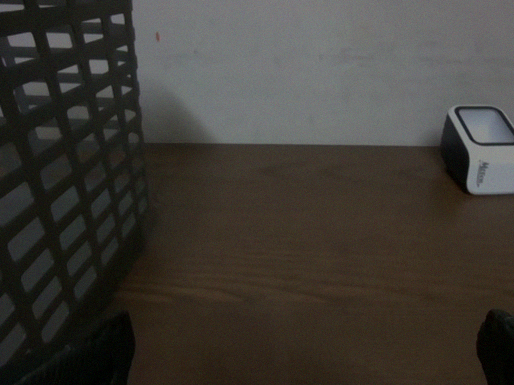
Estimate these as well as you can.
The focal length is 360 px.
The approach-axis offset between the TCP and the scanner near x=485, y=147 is 375mm.
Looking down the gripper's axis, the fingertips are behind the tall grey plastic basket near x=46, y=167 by 141mm.
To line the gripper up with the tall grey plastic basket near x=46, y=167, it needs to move 161mm left.
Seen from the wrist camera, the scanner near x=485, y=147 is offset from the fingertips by 233mm right.
